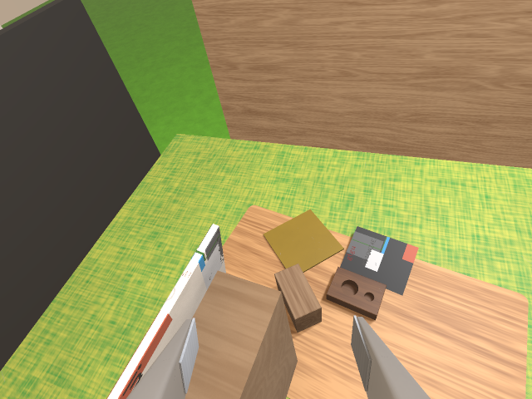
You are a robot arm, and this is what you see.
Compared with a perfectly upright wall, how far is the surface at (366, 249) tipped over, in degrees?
77
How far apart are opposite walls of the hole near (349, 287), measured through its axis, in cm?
2.1
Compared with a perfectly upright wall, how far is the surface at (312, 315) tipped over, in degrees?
1
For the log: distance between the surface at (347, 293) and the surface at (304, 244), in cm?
9.3
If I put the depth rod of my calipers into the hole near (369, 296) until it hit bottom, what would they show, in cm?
0.7
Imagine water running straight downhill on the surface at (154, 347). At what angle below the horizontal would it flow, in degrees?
80
